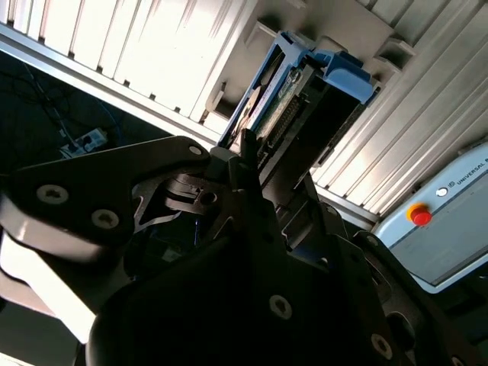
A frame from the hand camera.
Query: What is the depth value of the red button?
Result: 0.484m
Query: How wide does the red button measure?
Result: 0.031m
